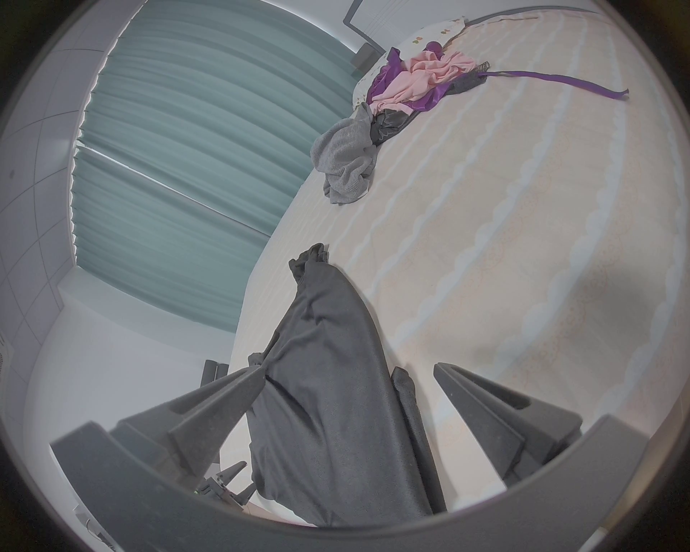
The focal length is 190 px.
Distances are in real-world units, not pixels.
line length the spot at x=340, y=245 to the spot at x=261, y=296: 21.2 inches.
the spot at x=363, y=384 or the spot at x=340, y=245 in front: The spot at x=363, y=384.
true distance the spot at x=214, y=190 to the spot at x=363, y=384: 69.9 inches.
depth of the spot at x=412, y=214: 8.7 inches.
distance camera to the spot at x=406, y=316: 6.9 inches.
the spot at x=261, y=296 depth from viewpoint: 28.9 inches.
the spot at x=214, y=190 camera range: 50.5 inches.
